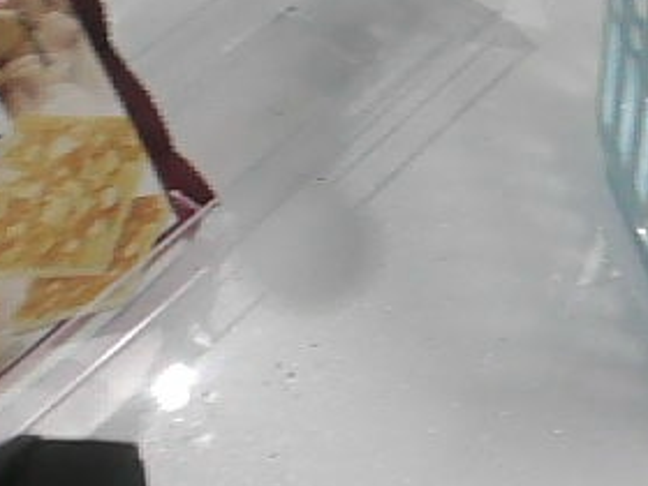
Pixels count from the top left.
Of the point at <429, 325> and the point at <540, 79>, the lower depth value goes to the point at <429, 325>.
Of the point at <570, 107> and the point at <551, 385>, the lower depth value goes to the point at <551, 385>.
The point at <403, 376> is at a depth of 40.6 cm.
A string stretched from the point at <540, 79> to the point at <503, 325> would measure 12.6 cm.
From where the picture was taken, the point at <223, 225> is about 45.2 cm away.
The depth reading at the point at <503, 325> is 41.5 cm.
